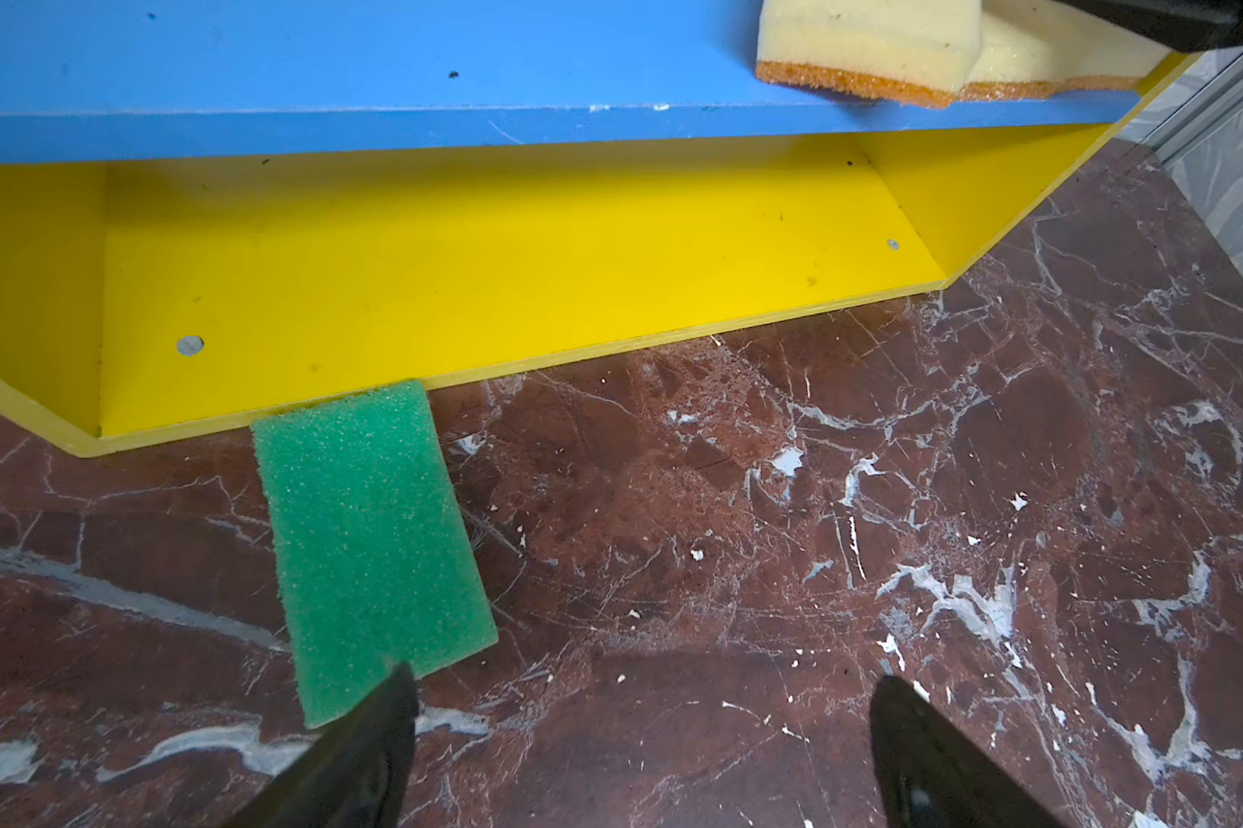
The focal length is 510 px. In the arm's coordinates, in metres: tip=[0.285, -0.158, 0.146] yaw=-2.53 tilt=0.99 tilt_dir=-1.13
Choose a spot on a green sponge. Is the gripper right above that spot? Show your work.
Green sponge: at (373, 546)
Where the gripper would land: (552, 716)
Gap right in the picture ≈ -0.077 m
Gap up in the picture ≈ 0.057 m
Picture right, in the arm's axes = (cos(yaw), sin(yaw)) = (cos(-2.53), sin(-2.53)) = (-0.819, -0.574)
Picture up, in the arm's axes = (-sin(yaw), cos(yaw)) = (0.574, -0.819)
Move = gap right × picture right + gap up × picture up = -0.077 × (-0.819, -0.574) + 0.057 × (0.574, -0.819) = (0.096, -0.002) m
New position = tip + move = (0.285, -0.158) + (0.096, -0.002) = (0.381, -0.160) m
Distance to move = √(0.096² + (-0.002)²) = 0.096 m
Lined up (within 0.02 m)? 0.096 ≥ 0.02, so no
